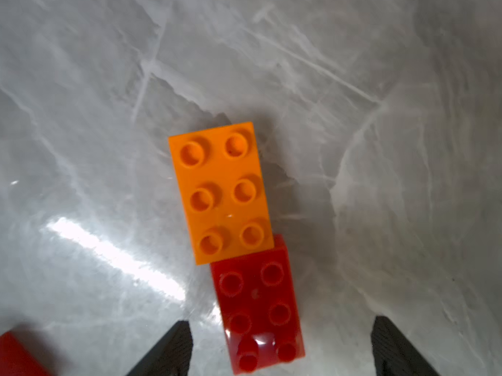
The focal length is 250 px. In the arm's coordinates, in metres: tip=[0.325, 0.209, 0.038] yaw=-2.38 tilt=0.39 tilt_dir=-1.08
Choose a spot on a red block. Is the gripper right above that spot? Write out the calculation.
Red block: at (253, 283)
Where the gripper would land: (274, 325)
Error right in the image ≈ -0.010 m
Error up in the image ≈ 0.016 m
Image right, in the arm's axes = (cos(yaw), sin(yaw)) = (cos(-2.38), sin(-2.38)) = (-0.724, -0.690)
Image up, in the arm's axes = (-sin(yaw), cos(yaw)) = (0.690, -0.724)
Move = error right × image right + error up × image up = -0.010 × (-0.724, -0.690) + 0.016 × (0.690, -0.724) = (0.018, -0.005) m
Target = tip + move = (0.325, 0.209) + (0.018, -0.005) = (0.343, 0.204) m
Length of the move = √(0.018² + (-0.005)²) = 0.019 m
Lined up (within 0.02 m)? 0.019 < 0.02, so yes
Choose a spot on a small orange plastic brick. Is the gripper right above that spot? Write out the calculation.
Small orange plastic brick: at (214, 155)
Where the gripper would land: (274, 325)
Error right in the image ≈ -0.023 m
Error up in the image ≈ 0.064 m
Image right, in the arm's axes = (cos(yaw), sin(yaw)) = (cos(-2.38), sin(-2.38)) = (-0.724, -0.690)
Image up, in the arm's axes = (-sin(yaw), cos(yaw)) = (0.690, -0.724)
Move = error right × image right + error up × image up = -0.023 × (-0.724, -0.690) + 0.064 × (0.690, -0.724) = (0.061, -0.030) m
Target = tip + move = (0.325, 0.209) + (0.061, -0.030) = (0.386, 0.179) m
Length of the move = √(0.061² + (-0.030)²) = 0.068 m
Lined up (within 0.02 m)? 0.068 ≥ 0.02, so no
